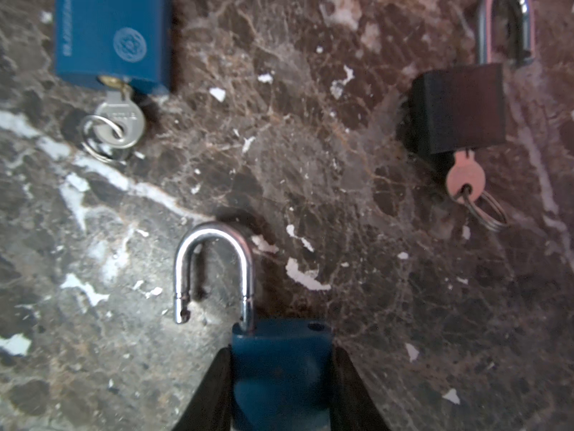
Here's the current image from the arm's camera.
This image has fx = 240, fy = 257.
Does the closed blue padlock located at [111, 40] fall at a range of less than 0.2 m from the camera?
yes
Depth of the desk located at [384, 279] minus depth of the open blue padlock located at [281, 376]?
The offset in depth of the desk located at [384, 279] relative to the open blue padlock located at [281, 376] is 0.024 m.
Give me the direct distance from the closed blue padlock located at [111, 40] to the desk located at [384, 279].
The direct distance between the closed blue padlock located at [111, 40] and the desk located at [384, 279] works out to 0.133 m.
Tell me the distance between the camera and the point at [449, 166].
The point at [449, 166] sits 0.101 m from the camera.
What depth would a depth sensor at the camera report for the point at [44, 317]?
The camera is separated from the point at [44, 317] by 0.097 m.
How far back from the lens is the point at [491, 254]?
From where the picture was taken, the point at [491, 254] is about 0.109 m away.
